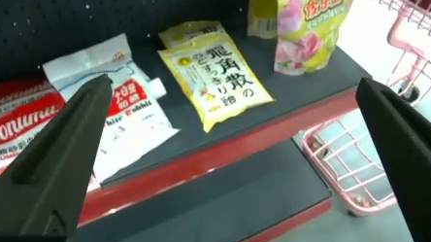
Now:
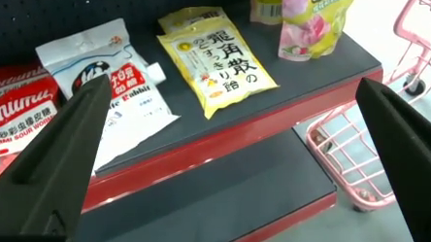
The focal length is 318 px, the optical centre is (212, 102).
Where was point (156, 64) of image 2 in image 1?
[157, 79]
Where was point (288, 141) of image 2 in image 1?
[286, 150]
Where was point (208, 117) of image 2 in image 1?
[206, 130]
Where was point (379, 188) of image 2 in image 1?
[373, 193]
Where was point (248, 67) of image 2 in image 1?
[244, 82]
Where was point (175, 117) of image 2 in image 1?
[175, 130]
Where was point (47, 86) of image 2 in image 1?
[53, 102]
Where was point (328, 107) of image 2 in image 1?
[323, 119]
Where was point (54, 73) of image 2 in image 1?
[61, 89]
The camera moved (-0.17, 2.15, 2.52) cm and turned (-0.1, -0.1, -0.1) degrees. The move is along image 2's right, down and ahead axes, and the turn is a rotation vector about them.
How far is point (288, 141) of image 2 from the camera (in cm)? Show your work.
In image 1: (286, 150)
Lens distortion: small
Corrected for the turn = (286, 150) rotated by (0.1, 0.1, 0.1) degrees = (286, 150)
Shift in y = 150 - 141 = 9 px, too small to triangulate
Estimated depth ≈ 91.2 cm
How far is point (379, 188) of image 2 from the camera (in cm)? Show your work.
In image 1: (373, 193)
Lens distortion: small
Corrected for the turn = (373, 193) rotated by (0.1, 0.1, 0.1) degrees = (373, 193)
Shift in x = 373 - 379 = -6 px, too small to triangulate
Estimated depth ≈ 94.3 cm
